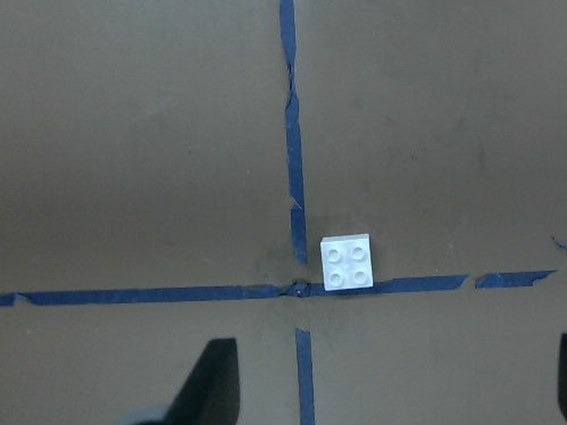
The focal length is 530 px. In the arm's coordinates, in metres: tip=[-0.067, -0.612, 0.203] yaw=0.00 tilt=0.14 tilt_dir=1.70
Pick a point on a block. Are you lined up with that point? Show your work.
Block: pixel (345, 255)
Where the gripper would land: (381, 250)
Gap right in the image ≈ -0.024 m
Gap up in the image ≈ 0.000 m
Image right, in the arm's axes = (cos(yaw), sin(yaw)) = (cos(0.00), sin(0.00)) = (1.000, 0.000)
Image up, in the arm's axes = (-sin(yaw), cos(yaw)) = (0.000, 1.000)
Move = gap right × image right + gap up × image up = -0.024 × (1.000, 0.000) + 0.000 × (0.000, 1.000) = (-0.024, 0.000) m
Goal = tip + move = (-0.067, -0.612) + (-0.024, 0.000) = (-0.091, -0.612) m
Distance to move = √((-0.024)² + 0.000²) = 0.024 m
Lined up (within 0.02 m)? 0.024 ≥ 0.02, so no
